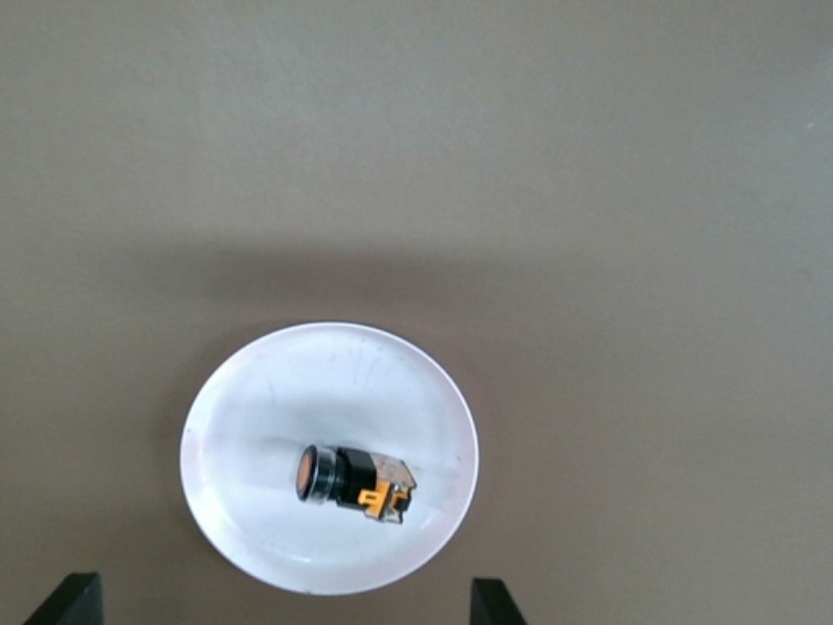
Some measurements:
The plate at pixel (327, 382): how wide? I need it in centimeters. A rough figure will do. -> Approximately 19 centimeters
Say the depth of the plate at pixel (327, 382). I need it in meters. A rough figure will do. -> Approximately 0.39 meters
